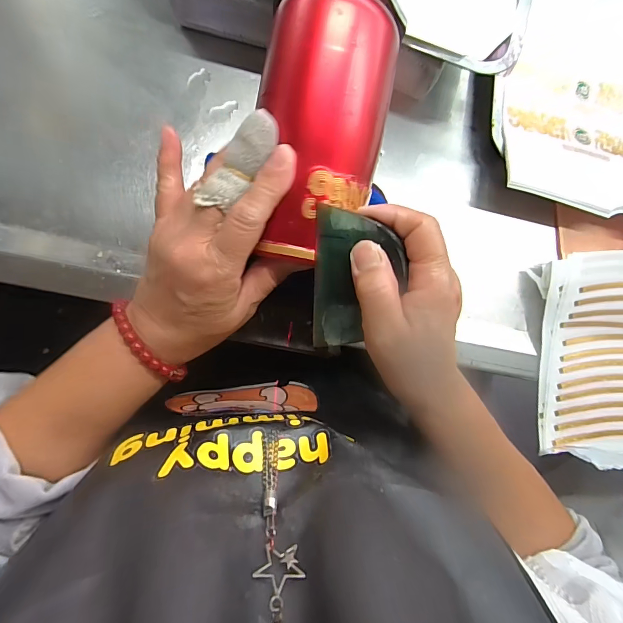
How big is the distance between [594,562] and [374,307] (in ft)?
0.83

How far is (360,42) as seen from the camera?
0.713ft

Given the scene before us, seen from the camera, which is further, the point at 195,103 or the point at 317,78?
the point at 195,103

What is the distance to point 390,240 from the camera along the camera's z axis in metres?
0.21

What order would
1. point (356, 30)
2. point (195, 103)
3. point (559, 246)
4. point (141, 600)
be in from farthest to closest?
1. point (559, 246)
2. point (195, 103)
3. point (356, 30)
4. point (141, 600)

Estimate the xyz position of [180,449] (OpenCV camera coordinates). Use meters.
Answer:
(-0.070, 0.072, 0.214)

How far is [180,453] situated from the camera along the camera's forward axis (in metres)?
0.21

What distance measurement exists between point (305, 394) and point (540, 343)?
22.7cm

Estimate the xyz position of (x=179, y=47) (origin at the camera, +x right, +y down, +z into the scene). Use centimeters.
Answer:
(-12.1, -24.4, 33.2)

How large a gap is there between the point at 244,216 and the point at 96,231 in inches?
7.17

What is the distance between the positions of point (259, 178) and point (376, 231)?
73 mm

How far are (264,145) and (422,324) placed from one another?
13.1 cm

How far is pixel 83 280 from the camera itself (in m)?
0.31

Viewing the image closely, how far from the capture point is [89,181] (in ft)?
1.04

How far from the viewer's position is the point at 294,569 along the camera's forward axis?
6.95 inches

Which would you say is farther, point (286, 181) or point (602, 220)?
point (602, 220)

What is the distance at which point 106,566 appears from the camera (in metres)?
0.17

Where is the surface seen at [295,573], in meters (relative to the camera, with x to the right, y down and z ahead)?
(-0.007, 0.111, 0.175)

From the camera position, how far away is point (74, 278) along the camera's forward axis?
0.31 m

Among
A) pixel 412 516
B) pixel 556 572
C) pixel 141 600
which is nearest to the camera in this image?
pixel 141 600

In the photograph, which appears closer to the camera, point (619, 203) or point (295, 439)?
point (295, 439)

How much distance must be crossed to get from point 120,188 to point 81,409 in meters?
0.18

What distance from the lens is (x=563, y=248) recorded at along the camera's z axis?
0.36 meters
